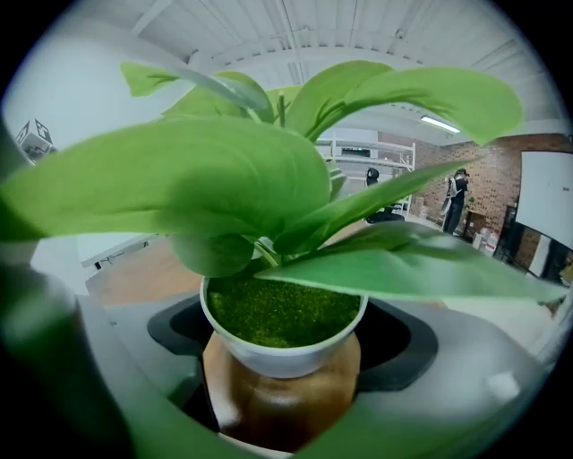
Question: please estimate depth for point x=389, y=218
1) 1.72 m
2) 1.20 m
Answer: 1

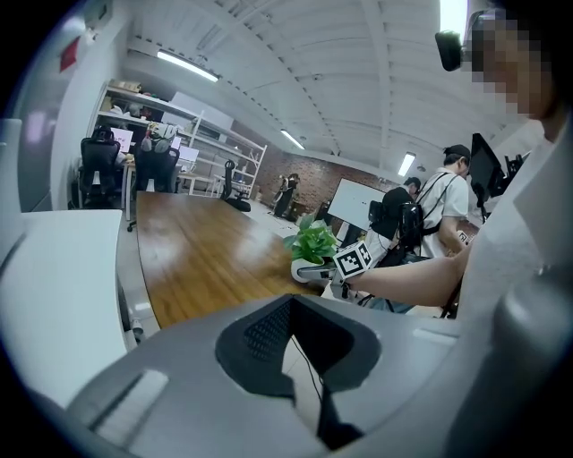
Question: please estimate depth for point x=330, y=115
1) 2.46 m
2) 1.45 m
3) 4.17 m
Answer: 1

